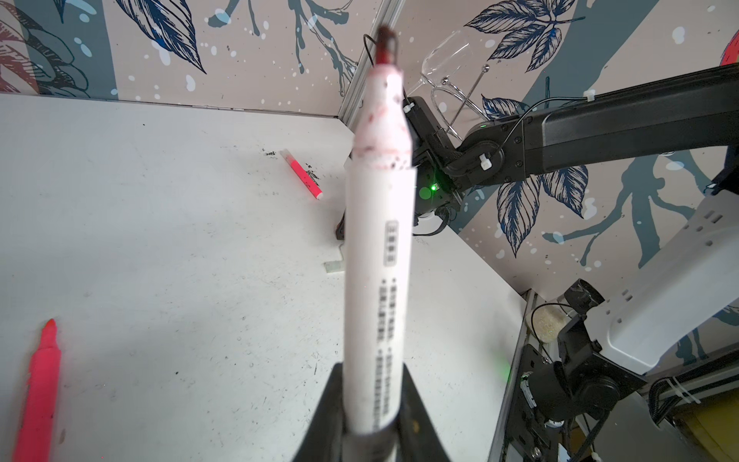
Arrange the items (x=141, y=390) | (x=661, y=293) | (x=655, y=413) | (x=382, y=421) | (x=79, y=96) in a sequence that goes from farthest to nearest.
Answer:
(x=655, y=413) → (x=79, y=96) → (x=661, y=293) → (x=141, y=390) → (x=382, y=421)

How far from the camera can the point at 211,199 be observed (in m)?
0.38

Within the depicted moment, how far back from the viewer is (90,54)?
1.298 feet

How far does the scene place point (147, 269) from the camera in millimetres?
275

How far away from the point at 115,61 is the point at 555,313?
34.70 inches

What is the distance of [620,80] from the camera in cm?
47.3

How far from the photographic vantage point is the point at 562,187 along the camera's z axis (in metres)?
0.57

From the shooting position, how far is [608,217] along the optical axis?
535 millimetres

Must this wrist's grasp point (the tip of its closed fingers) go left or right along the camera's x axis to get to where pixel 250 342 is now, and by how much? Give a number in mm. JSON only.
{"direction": "left", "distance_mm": 124}

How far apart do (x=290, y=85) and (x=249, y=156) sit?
0.29 meters

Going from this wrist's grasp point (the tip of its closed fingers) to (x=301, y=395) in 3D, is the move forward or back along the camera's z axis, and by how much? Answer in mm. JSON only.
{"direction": "forward", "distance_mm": 170}

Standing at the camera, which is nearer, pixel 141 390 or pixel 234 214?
pixel 141 390

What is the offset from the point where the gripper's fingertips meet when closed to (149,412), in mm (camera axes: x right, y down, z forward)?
(-173, 88, 113)

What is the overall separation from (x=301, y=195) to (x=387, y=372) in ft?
1.47

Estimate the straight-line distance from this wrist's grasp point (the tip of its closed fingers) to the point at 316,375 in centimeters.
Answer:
22.3

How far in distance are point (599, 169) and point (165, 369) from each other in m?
0.74

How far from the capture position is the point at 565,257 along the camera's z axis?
0.60 m

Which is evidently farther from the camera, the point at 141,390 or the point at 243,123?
the point at 243,123

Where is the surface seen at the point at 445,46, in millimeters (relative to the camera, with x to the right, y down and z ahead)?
(191, -408, 637)

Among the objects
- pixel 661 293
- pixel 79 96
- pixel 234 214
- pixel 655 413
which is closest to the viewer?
pixel 661 293

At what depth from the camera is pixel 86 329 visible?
0.22 metres

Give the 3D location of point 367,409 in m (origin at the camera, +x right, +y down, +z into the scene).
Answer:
(0.000, 0.040, 0.061)

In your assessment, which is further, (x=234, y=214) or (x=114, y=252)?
(x=234, y=214)

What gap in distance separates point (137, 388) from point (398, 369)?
26.4cm

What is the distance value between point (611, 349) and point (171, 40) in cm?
77.8

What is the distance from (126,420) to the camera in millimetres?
199

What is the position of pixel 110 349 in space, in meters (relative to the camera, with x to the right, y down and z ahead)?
(-0.219, 0.098, 0.221)
